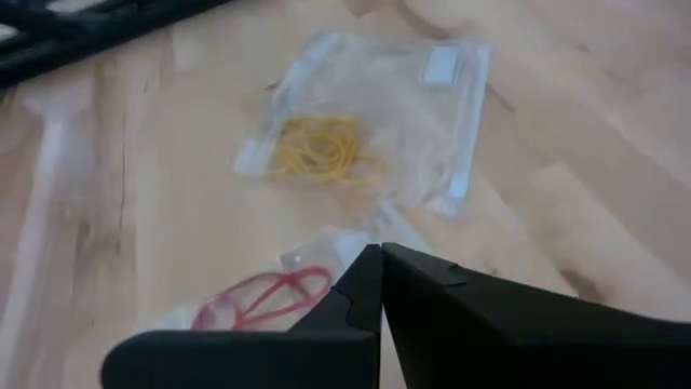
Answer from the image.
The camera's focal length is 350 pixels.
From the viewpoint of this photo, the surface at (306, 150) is 24.8 centimetres away.
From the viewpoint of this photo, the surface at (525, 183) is 20.3 centimetres away.
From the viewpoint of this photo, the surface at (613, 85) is 23.1 centimetres away.
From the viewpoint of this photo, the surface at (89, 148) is 29.5 centimetres away.
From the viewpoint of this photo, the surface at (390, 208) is 21.1 centimetres away.
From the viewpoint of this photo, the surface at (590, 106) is 22.4 centimetres away.
